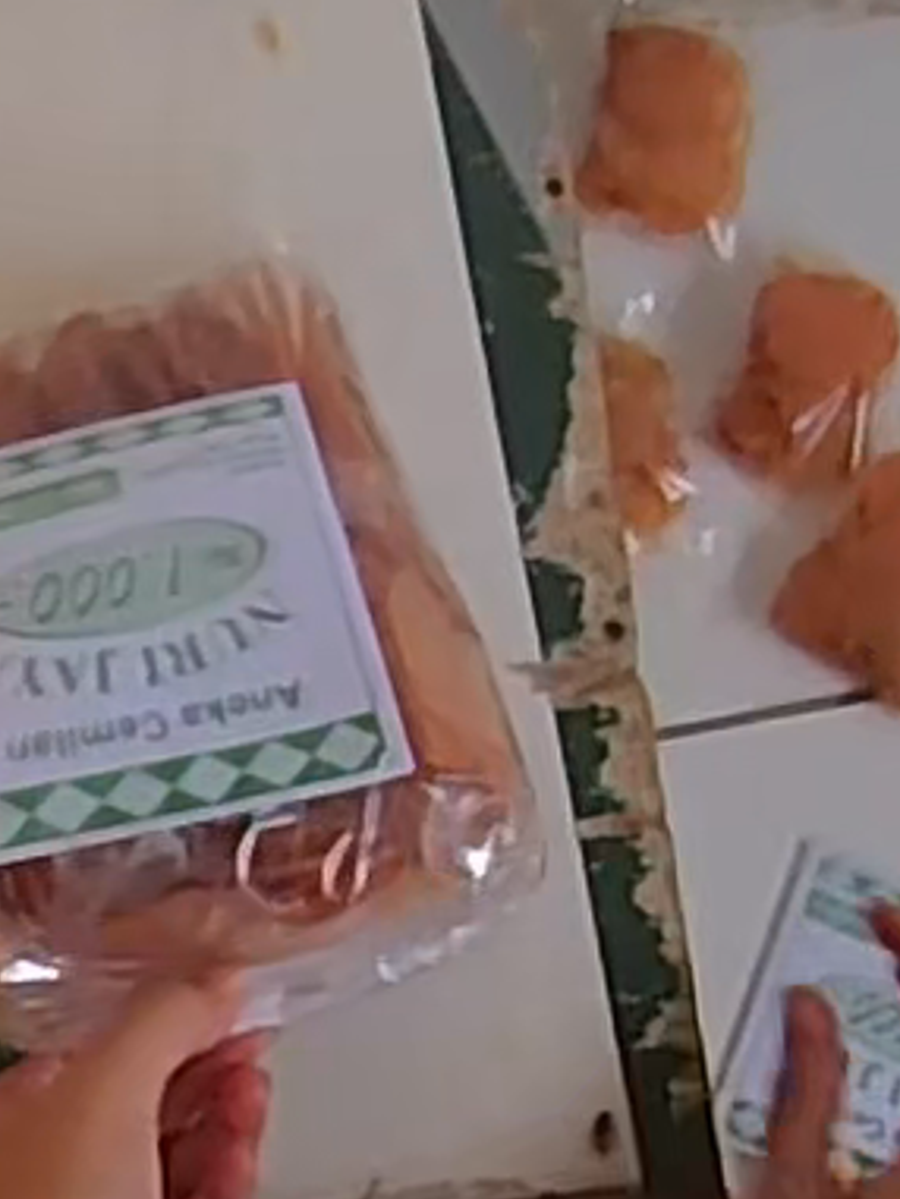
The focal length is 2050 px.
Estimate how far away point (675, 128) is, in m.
0.739
